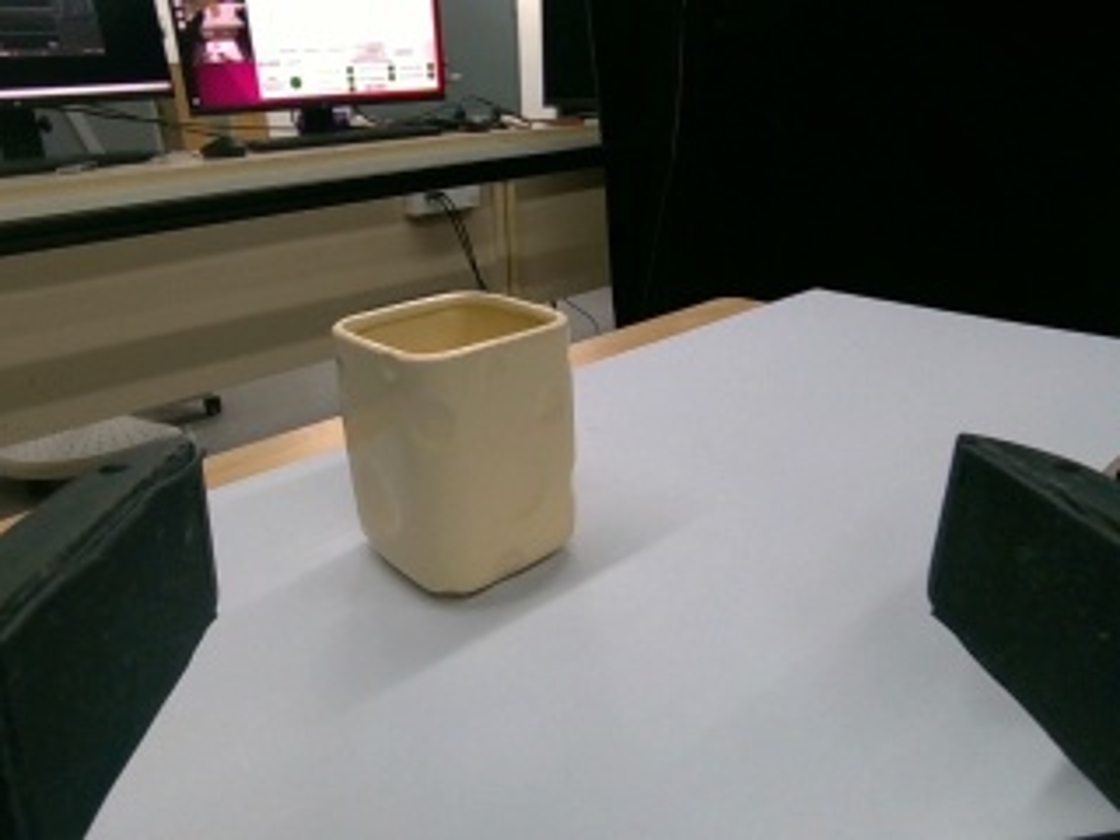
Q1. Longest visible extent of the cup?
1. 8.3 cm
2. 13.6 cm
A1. 2

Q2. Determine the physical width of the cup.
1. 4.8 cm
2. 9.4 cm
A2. 2

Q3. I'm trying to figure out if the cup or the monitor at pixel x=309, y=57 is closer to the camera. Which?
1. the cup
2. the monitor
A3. 1

